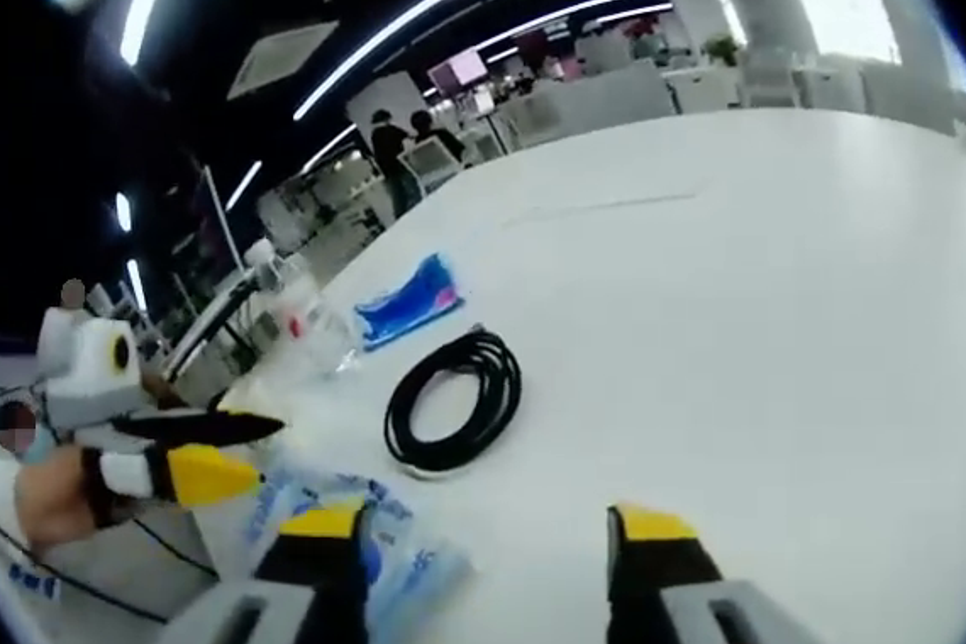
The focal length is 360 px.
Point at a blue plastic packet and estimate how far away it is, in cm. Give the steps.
Position in the image: (426, 297)
Edges: (364, 323), (452, 277)
Size in the image = sqrt((452 - 364)**2 + (323 - 277)**2) = 99 px
True size ~ 11.9 cm
Distance = focal length * true size / size in the image = 360 * 11.9 / 99 = 43.3 cm
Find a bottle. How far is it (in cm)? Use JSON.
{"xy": [309, 321], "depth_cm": 35.1}
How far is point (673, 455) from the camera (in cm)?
15.9
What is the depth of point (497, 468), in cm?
20.5
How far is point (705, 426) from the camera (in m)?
0.16
